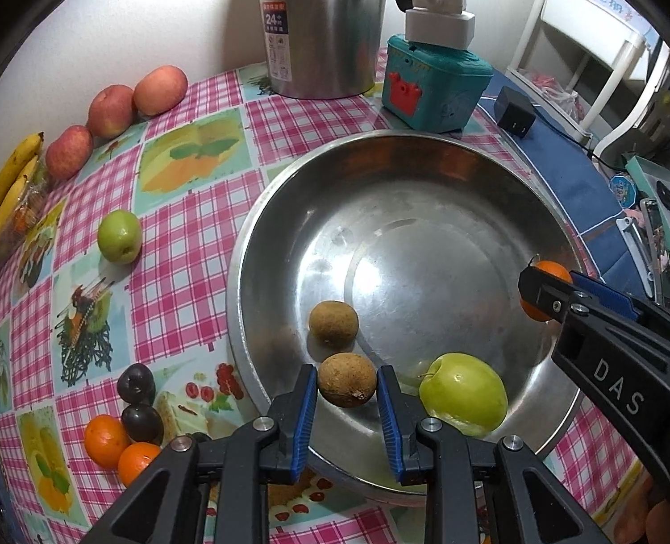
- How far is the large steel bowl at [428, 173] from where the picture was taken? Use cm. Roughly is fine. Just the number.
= 19
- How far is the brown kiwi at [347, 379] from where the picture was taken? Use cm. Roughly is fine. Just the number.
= 11
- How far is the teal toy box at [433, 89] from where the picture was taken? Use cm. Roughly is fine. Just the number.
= 18
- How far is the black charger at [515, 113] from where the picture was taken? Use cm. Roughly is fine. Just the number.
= 22
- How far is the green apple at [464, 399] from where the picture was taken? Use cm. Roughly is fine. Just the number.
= 11
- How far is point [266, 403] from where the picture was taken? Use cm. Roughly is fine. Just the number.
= 11
